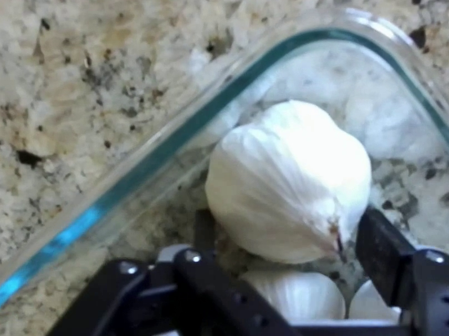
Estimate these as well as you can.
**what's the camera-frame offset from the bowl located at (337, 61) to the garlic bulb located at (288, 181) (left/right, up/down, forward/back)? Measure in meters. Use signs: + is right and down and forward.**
-0.024, 0.050, -0.022

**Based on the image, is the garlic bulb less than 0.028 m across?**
no

